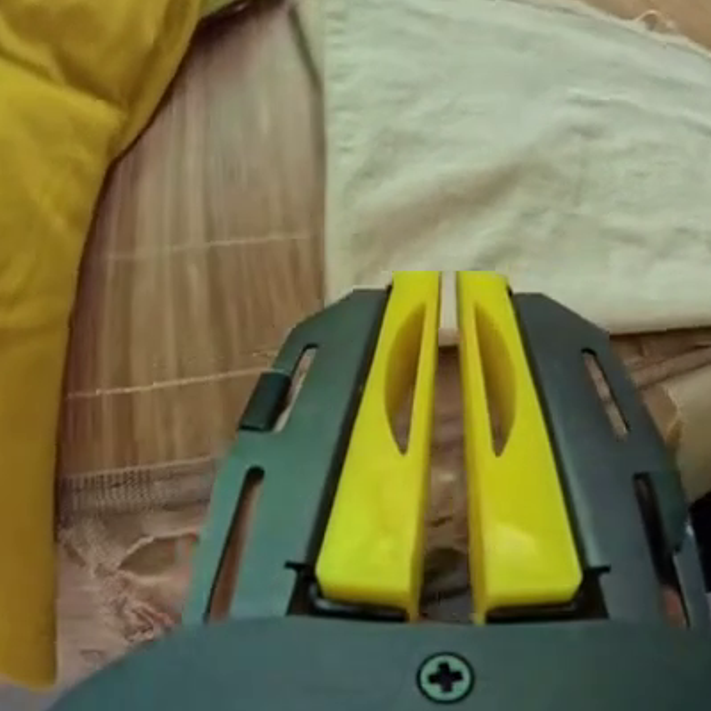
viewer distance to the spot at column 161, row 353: 31.0 cm
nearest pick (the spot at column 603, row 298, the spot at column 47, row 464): the spot at column 47, row 464
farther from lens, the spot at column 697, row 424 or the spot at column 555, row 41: the spot at column 555, row 41
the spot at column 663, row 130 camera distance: 43.2 cm
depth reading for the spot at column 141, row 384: 29.9 cm
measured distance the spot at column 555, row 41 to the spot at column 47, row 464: 60.6 cm
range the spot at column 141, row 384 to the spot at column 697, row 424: 40.4 cm
